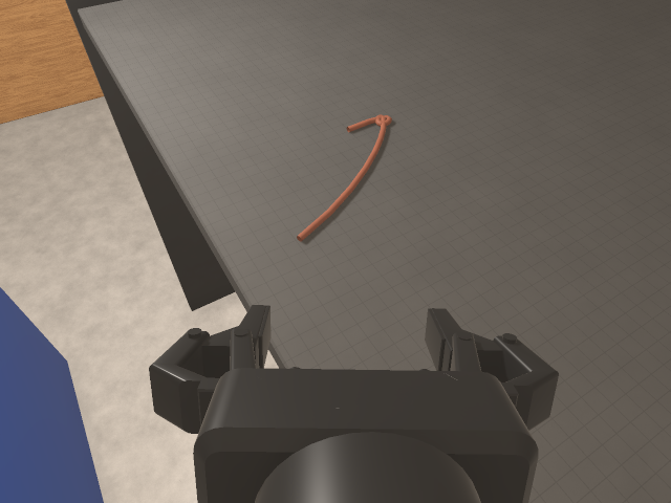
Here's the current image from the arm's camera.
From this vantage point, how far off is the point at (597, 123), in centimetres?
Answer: Approximately 54.2 cm
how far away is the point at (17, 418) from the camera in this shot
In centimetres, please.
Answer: Approximately 79.5 cm
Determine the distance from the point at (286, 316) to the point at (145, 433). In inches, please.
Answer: Approximately 38.0 in
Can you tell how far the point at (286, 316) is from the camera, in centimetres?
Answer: Approximately 36.5 cm
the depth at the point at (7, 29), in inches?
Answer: Approximately 69.5 in
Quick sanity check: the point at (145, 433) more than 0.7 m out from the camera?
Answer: Yes
